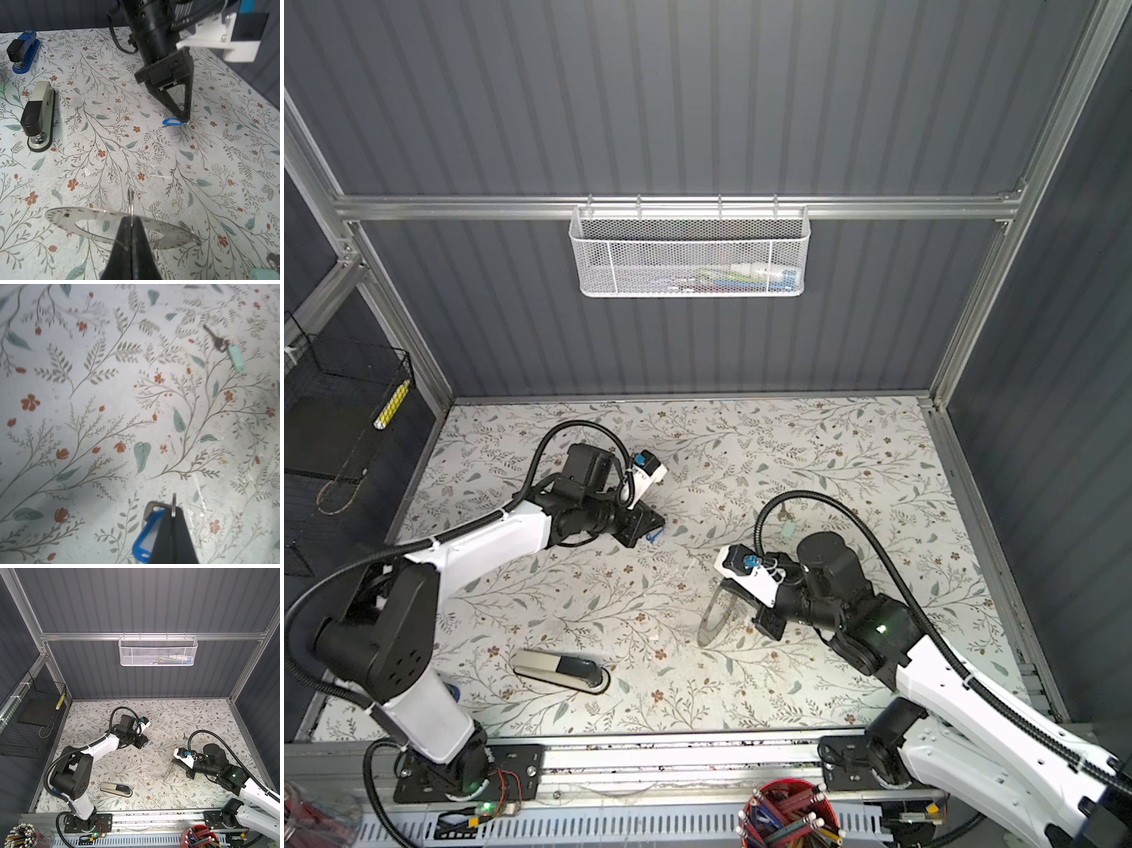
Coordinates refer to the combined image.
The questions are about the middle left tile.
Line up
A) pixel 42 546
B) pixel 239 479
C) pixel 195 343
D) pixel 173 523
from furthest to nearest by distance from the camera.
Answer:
pixel 195 343 > pixel 239 479 > pixel 42 546 > pixel 173 523

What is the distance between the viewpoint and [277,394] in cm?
23.6

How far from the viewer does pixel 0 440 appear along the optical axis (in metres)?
0.19

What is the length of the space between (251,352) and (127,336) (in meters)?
0.21

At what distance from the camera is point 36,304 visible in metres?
0.23

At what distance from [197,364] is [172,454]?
0.13 meters

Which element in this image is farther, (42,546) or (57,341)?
(57,341)

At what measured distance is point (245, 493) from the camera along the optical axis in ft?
0.63

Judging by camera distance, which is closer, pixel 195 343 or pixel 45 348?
pixel 45 348

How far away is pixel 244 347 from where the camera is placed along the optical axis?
25.3 centimetres

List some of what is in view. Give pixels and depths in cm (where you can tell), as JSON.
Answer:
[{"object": "worktop", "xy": [88, 402], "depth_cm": 20.3}, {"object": "blue-tagged key", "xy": [148, 537]}]

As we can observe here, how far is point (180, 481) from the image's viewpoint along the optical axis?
0.19m

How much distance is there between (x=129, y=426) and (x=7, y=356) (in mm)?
146

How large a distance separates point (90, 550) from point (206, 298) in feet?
1.21

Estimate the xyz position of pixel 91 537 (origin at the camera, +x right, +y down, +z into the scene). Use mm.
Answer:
(-44, 100, 169)

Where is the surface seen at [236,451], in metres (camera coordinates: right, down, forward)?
(0.131, 0.035, 0.205)

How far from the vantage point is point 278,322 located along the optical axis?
28.0cm

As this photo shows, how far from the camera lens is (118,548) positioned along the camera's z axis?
168 millimetres
